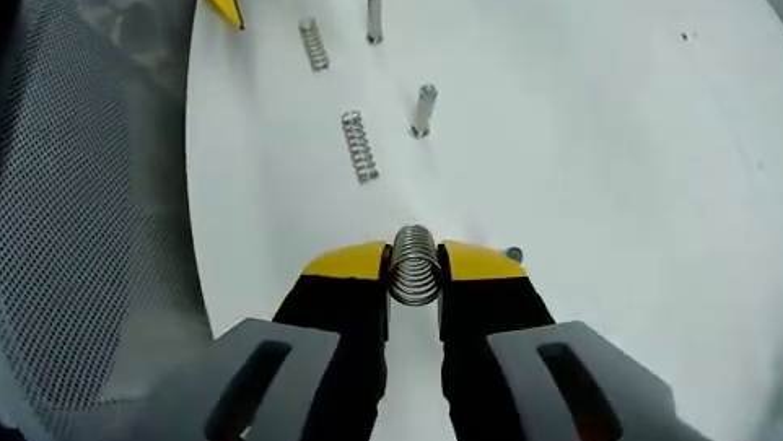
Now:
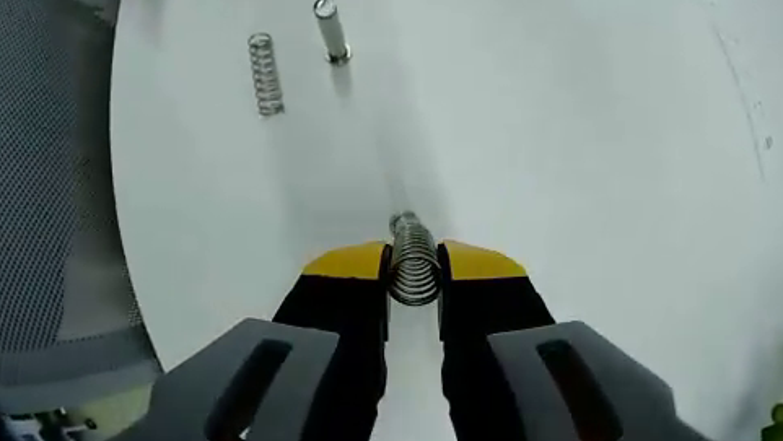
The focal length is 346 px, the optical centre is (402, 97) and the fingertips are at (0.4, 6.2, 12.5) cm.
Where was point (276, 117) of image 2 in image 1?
[371, 182]
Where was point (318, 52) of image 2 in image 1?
[401, 126]
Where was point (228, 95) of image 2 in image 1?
[324, 163]
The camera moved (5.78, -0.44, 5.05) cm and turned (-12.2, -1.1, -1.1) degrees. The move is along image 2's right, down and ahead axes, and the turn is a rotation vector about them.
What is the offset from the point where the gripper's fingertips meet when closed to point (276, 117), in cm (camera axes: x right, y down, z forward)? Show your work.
Match in image 1: (371, 182)
Lens distortion: small
Corrected for the turn = (371, 182) rotated by (12.2, 1.1, 1.1) degrees = (378, 106)
Parallax in x = 378 - 276 = 102 px
Pixels from centre = 378 - 402 = -24 px
Depth = (focal length * move right - pixels from centre * move ahead) / parallax = (346 * 5.78 - (-24) * 5.05) / 102 = (1999.88 - (-121.2)) / 102 = 2121.08 / 102 = 20.8 cm
Right of the camera ~ -8.0 cm
Down from the camera ~ 1.3 cm
Offset = (right, down, depth) - fingertips = (-8.0, 1.3, 20.8) - (0.4, 6.2, 12.5) = (-8.4, -4.9, 8.3) cm
Would the fingertips close on that exact spot? no
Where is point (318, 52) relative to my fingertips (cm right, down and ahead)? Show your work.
Match in image 1: (401, 126)
Lens distortion: small
Corrected for the turn = (401, 126) rotated by (12.2, 1.1, 1.1) degrees = (408, 52)
Parallax in x = 408 - 318 = 90 px
Pixels from centre = 408 - 402 = 6 px
Depth = (focal length * move right - pixels from centre * move ahead) / parallax = (346 * 5.78 - 6 * 5.05) / 90 = (1999.88 - 30.3) / 90 = 1969.58 / 90 = 21.9 cm
Right of the camera ~ -5.5 cm
Down from the camera ~ -2.9 cm
Offset = (right, down, depth) - fingertips = (-5.5, -2.9, 21.9) - (0.4, 6.2, 12.5) = (-5.9, -9.1, 9.4) cm
Would the fingertips close on that exact spot? no
